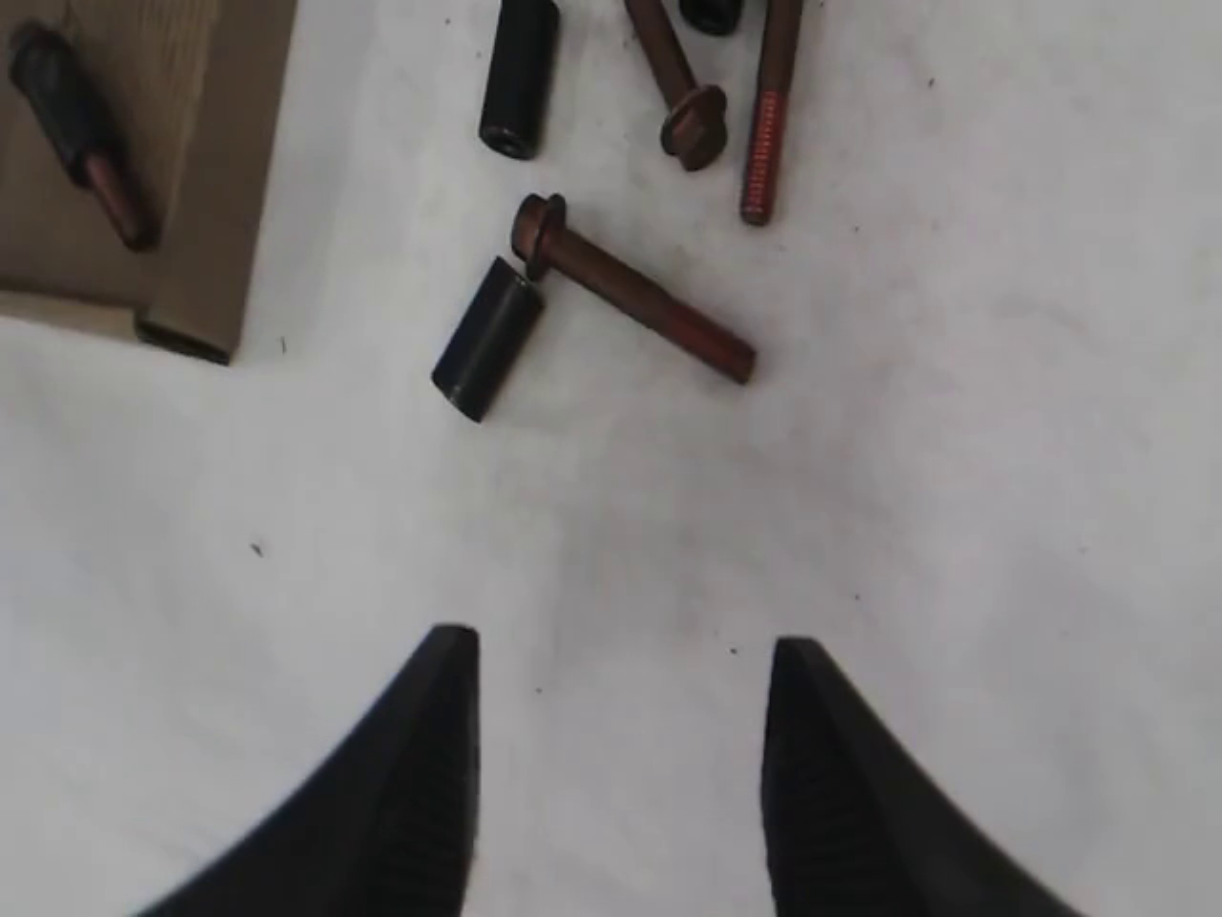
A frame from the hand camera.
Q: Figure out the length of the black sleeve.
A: 3.5 centimetres.
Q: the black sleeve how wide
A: 1.7 centimetres.
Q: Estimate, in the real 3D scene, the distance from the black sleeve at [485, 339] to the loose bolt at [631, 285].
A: 3.8 centimetres.
